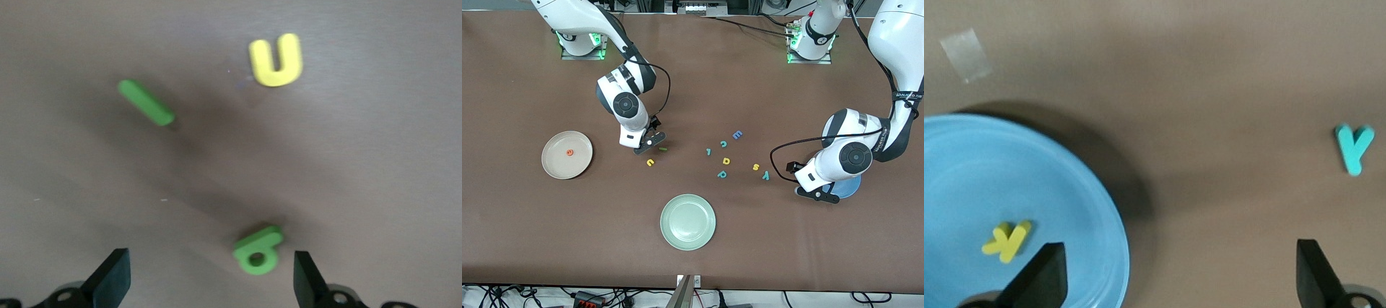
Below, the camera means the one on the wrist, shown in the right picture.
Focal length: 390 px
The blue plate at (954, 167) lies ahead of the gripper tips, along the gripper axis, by 4 inches.
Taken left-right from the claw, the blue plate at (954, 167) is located 6 inches left.
